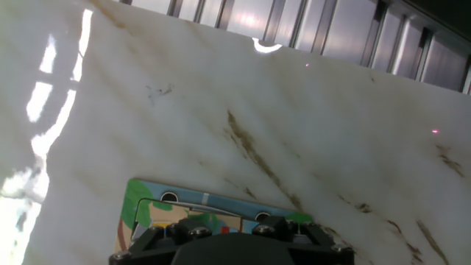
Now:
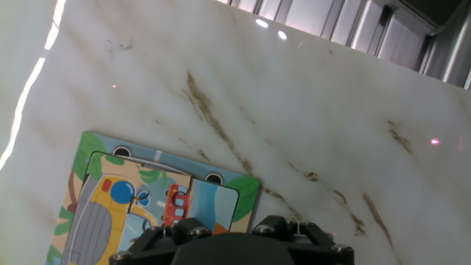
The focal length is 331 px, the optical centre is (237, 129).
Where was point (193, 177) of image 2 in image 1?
[242, 218]
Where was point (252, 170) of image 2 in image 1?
[301, 205]
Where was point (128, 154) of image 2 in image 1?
[175, 199]
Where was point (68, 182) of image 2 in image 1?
[117, 231]
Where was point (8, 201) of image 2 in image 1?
[58, 255]
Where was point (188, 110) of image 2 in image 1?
[232, 150]
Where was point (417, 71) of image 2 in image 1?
[460, 91]
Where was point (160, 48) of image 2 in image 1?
[198, 90]
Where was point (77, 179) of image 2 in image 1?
[126, 228]
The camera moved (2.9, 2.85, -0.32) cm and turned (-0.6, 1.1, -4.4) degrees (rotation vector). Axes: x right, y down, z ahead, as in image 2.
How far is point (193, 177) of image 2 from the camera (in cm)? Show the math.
Same point in image 1: (242, 218)
Lens distortion: small
With the camera's turn undone = (242, 218) rotated by (0.6, -1.1, 4.4) degrees = (229, 214)
Parallax in y = 214 - 177 = 37 px
Pixels from centre = 214 - 129 = 85 px
Depth = (focal length · move down - pixels from centre · move ahead) / parallax = (331 · 2.85 - 85 · (-0.32)) / 37 = (943.35 - (-27.2)) / 37 = 970.55 / 37 = 26.2 cm
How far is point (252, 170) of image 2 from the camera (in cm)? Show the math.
Same point in image 1: (301, 205)
Lens distortion: small
With the camera's turn undone = (301, 205) rotated by (0.6, -1.1, 4.4) degrees = (288, 206)
Parallax in x = 288 - 252 = 36 px
Pixels from centre = 288 - 237 = 51 px
Depth = (focal length · move right - pixels from centre · move ahead) / parallax = (331 · 2.9 - 51 · (-0.32)) / 36 = (959.9 - (-16.32)) / 36 = 976.22 / 36 = 27.1 cm
